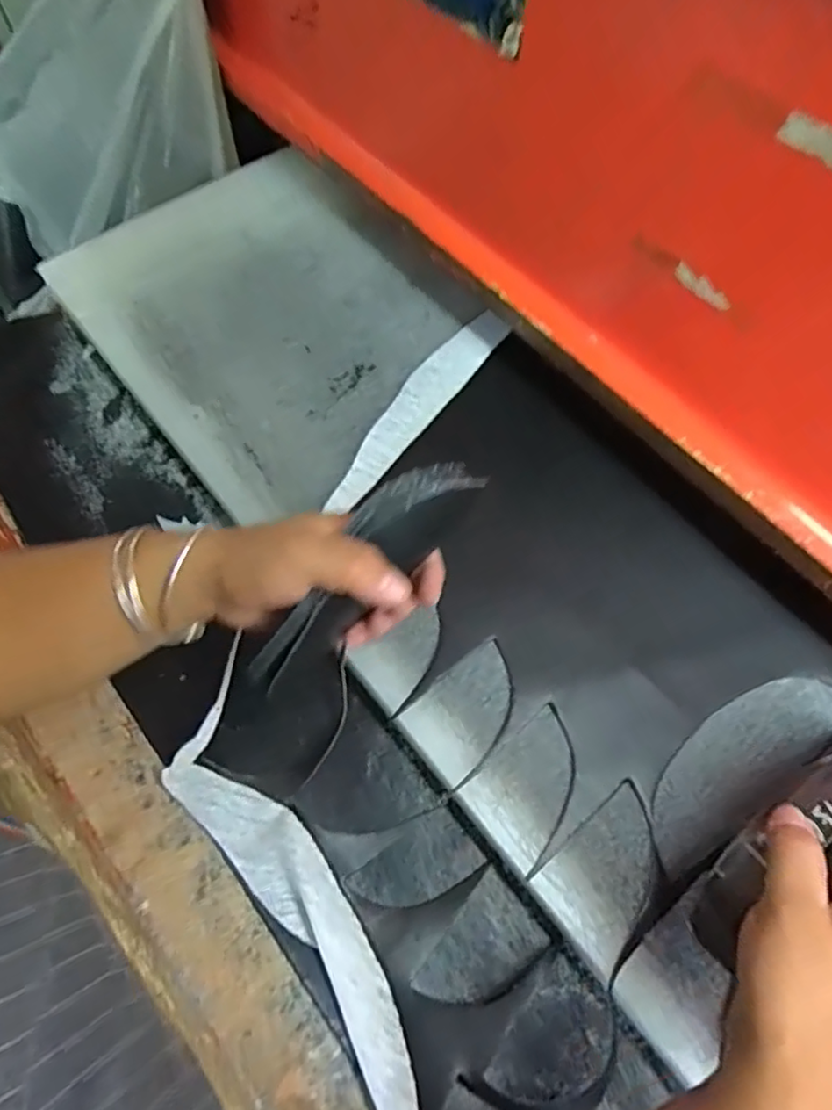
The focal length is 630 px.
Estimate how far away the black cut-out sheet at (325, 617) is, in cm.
33.8
